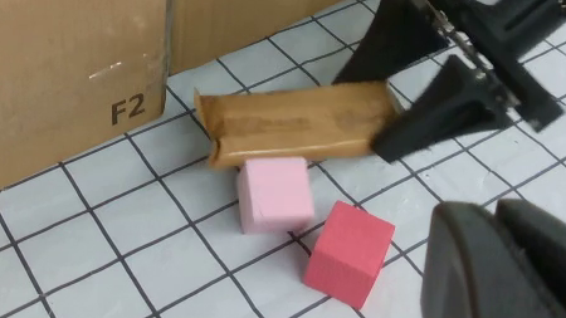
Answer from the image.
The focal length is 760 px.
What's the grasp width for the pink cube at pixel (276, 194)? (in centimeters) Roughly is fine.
4 centimeters
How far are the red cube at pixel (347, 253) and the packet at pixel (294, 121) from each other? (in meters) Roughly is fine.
0.09 meters
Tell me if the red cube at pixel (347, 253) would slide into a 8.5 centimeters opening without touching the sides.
Yes
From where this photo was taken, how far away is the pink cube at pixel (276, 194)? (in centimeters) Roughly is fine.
43 centimeters
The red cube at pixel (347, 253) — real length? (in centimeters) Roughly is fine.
5 centimeters
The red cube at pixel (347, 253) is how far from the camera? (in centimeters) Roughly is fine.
40 centimeters
